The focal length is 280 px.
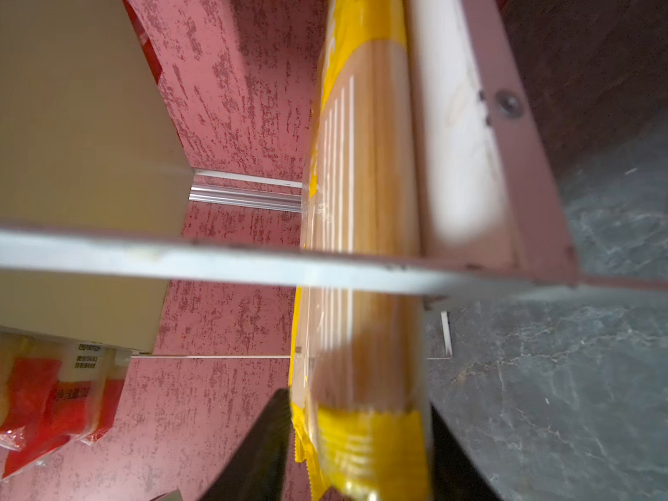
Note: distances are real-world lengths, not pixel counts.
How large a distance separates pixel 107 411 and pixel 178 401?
49.4 centimetres

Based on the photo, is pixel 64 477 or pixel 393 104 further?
pixel 64 477

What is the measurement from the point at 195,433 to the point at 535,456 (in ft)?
2.204

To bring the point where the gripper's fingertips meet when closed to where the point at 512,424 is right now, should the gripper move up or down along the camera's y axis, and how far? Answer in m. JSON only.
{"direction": "down", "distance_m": 0.091}

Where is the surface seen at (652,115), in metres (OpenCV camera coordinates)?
(0.186, -0.074, 0.155)

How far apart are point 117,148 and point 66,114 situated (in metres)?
0.048

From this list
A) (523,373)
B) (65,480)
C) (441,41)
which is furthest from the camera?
(65,480)

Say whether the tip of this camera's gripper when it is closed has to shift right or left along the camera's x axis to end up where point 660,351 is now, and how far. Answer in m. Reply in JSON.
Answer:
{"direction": "right", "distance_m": 0.174}

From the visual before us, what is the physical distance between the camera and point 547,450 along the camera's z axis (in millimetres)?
207

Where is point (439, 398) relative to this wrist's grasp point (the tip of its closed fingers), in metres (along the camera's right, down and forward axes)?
(0.130, 0.125, 0.258)

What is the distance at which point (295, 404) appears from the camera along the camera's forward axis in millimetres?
108

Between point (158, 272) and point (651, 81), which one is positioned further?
point (651, 81)

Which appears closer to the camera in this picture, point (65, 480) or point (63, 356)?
point (63, 356)

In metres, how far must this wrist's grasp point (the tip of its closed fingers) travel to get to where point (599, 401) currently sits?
0.188

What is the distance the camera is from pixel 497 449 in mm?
254

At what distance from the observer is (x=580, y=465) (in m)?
0.184

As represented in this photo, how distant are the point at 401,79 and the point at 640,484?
238 mm

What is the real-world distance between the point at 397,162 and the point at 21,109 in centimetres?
17.6

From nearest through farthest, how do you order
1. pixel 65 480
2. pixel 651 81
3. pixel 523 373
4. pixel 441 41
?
pixel 441 41 → pixel 651 81 → pixel 523 373 → pixel 65 480

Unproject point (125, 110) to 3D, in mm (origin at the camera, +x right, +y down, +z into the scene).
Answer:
(-152, -95, 209)

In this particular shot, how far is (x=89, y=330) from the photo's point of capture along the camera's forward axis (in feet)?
0.622

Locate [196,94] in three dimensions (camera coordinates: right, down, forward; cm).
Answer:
(-21.9, -23.2, 45.5)

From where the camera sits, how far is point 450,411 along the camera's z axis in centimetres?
32.7

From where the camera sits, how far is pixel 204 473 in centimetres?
63.0

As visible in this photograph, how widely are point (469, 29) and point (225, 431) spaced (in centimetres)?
78.1

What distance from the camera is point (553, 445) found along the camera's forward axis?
202 mm

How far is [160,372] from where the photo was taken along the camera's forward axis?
66.1 cm
